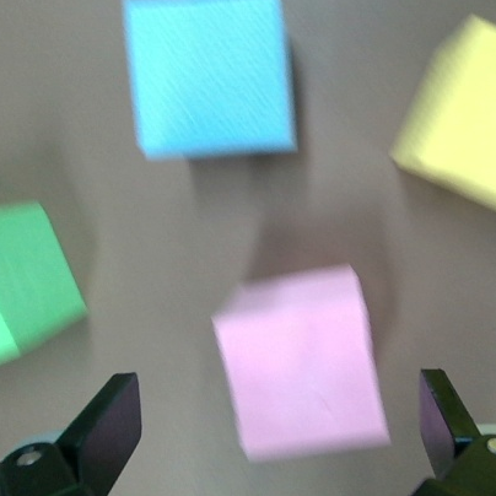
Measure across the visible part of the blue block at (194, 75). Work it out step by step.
Physical span ≈ 6.4 cm
Edge pixels: (130, 80), (289, 68)
Apparent span = √((289 − 130)² + (80 − 68)²) = 159 px
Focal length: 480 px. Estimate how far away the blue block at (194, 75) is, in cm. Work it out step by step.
Depth = focal length × physical span ÷ apparent span = 480 × 6.4 ÷ 159 = 19.3 cm
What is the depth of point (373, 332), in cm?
25.8
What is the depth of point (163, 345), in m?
0.261
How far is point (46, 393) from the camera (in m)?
0.265
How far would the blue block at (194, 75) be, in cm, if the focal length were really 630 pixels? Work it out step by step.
Depth = focal length × physical span ÷ apparent span = 630 × 6.4 ÷ 159 = 25.4 cm
